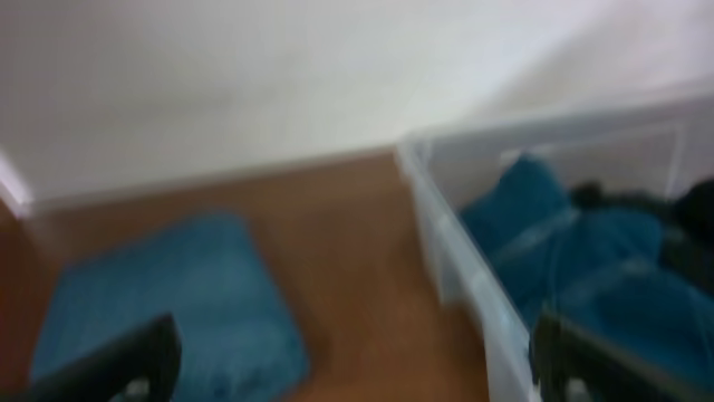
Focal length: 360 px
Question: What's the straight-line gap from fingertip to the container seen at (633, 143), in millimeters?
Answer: 386

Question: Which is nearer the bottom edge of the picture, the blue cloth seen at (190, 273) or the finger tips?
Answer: the finger tips

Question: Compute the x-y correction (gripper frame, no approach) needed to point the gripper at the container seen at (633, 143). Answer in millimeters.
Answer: 271 right; 32 down

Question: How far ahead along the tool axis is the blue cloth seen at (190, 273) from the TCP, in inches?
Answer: 7.9

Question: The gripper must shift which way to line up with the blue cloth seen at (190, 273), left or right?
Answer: left

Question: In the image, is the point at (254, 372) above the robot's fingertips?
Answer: no

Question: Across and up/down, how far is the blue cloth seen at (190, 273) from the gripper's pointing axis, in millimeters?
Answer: 156 left; 135 down

